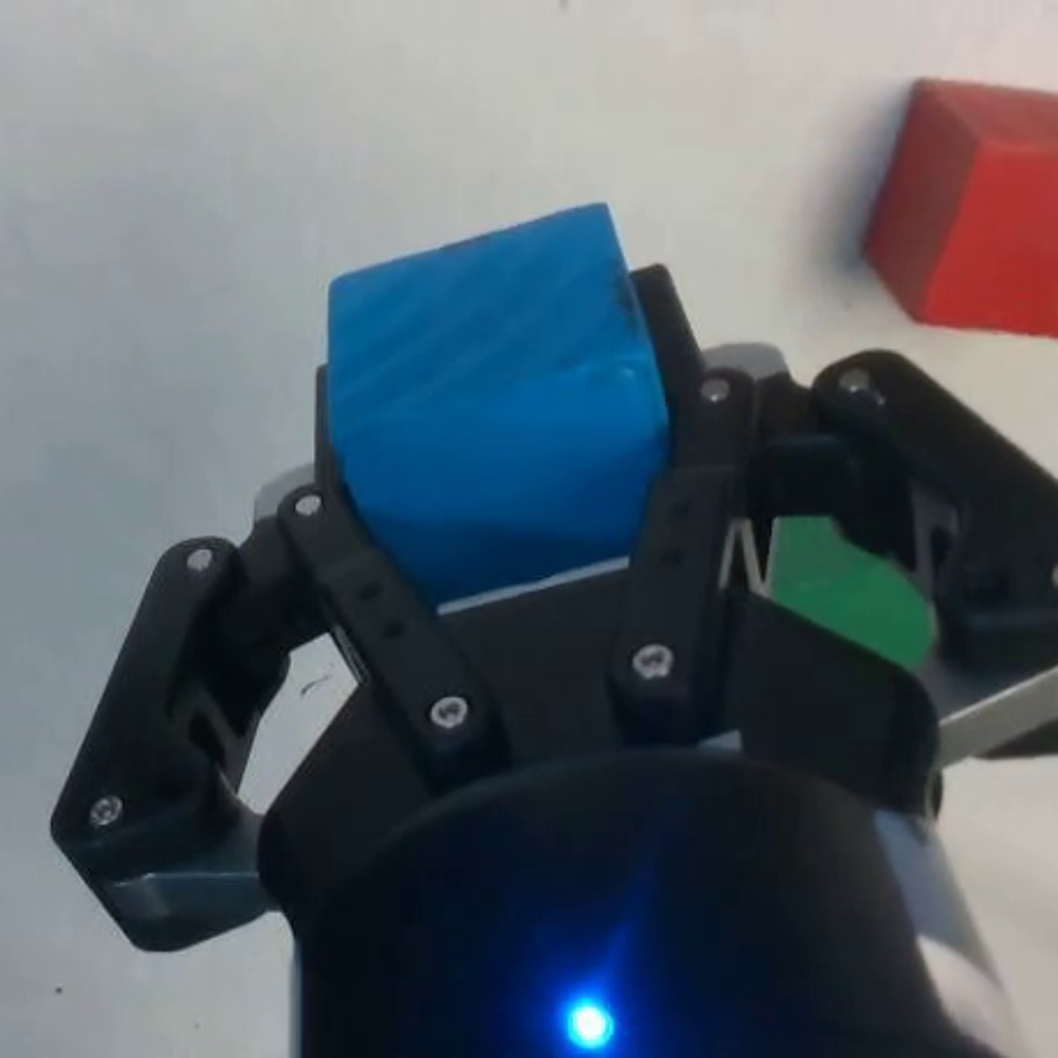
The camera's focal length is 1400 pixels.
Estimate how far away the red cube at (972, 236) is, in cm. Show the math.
Real size ≈ 6.5 cm
Edges: (963, 329), (987, 85)
Apparent size = √((987 − 963)² + (329 − 85)²) = 245 px
Depth = focal length × real size / apparent size = 1400 × 6.5 / 245 = 37.1 cm
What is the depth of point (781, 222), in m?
0.41
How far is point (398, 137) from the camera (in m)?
0.40
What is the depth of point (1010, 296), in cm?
36.8
